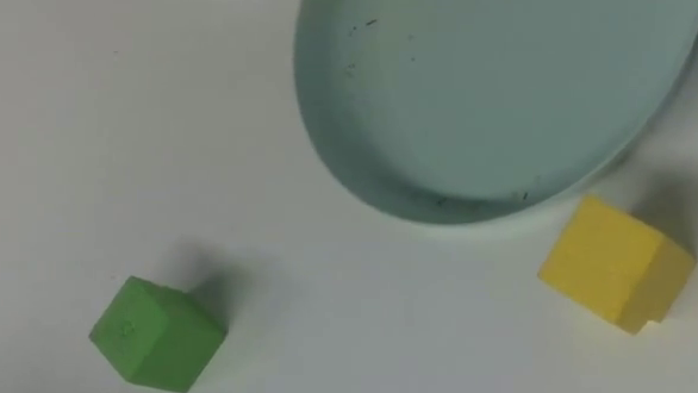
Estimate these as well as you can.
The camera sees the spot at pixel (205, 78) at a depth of 21 inches.
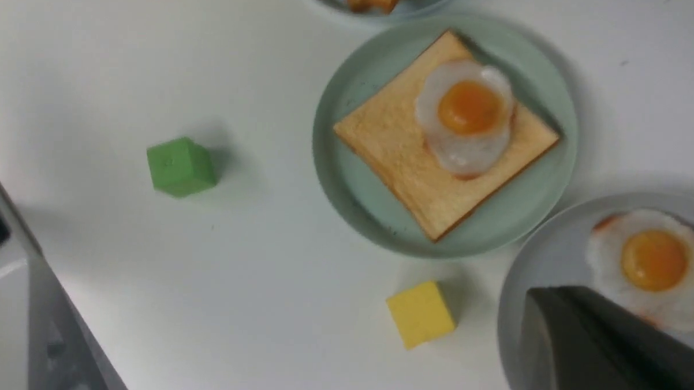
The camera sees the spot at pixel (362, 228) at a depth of 15 inches.
